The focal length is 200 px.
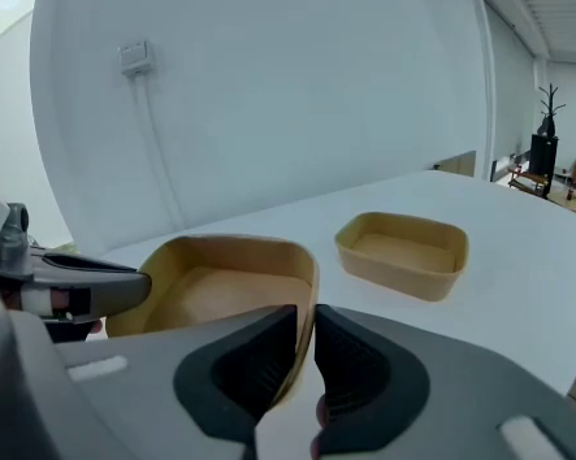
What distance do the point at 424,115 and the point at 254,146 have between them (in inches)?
30.43

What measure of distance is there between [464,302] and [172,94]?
0.74 metres

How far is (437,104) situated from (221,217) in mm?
1078

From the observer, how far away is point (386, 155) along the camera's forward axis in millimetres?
686

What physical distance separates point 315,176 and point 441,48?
0.96 metres

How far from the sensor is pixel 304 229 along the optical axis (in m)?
0.41

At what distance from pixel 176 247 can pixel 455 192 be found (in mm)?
585

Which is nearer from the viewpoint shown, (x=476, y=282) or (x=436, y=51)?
(x=476, y=282)

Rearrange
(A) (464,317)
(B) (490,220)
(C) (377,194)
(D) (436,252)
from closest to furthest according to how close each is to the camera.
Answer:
(A) (464,317)
(D) (436,252)
(B) (490,220)
(C) (377,194)

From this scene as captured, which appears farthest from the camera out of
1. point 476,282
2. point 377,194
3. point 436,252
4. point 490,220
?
point 377,194

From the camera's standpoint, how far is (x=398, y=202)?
42.2 centimetres

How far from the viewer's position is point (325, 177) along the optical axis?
64.8 cm

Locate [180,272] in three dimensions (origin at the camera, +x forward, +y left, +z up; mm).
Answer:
(185, 108, -43)

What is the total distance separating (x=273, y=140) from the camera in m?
0.56

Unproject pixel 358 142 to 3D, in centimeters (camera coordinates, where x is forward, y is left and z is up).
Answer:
(63.1, -25.0, 31.6)

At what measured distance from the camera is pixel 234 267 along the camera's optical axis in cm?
17.6

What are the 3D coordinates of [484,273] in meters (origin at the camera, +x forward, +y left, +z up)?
(0.189, -0.262, -0.067)

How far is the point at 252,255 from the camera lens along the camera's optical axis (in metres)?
0.16

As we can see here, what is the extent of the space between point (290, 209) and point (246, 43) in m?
0.50

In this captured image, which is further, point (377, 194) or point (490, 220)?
point (377, 194)

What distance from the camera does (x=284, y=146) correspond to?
569mm

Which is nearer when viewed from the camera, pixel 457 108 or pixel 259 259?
pixel 259 259

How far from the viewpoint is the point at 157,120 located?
441 mm
